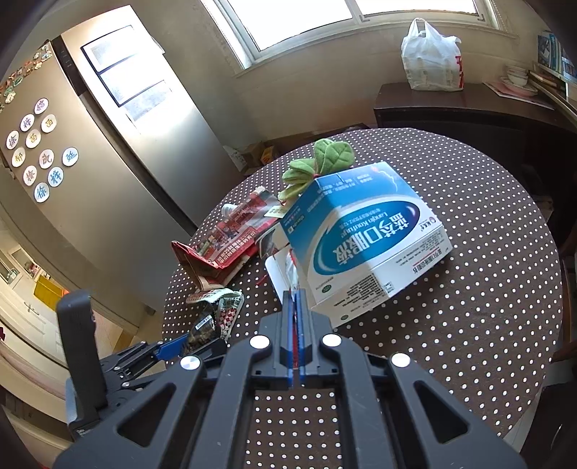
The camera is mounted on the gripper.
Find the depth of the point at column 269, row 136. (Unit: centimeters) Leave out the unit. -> 149.3
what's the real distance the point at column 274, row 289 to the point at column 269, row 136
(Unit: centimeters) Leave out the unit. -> 150.4
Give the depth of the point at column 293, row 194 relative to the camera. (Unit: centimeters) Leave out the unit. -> 25.6
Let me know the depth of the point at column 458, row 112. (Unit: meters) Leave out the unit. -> 0.492
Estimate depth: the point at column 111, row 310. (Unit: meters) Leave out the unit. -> 1.312
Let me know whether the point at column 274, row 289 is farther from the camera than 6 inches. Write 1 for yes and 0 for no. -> 1
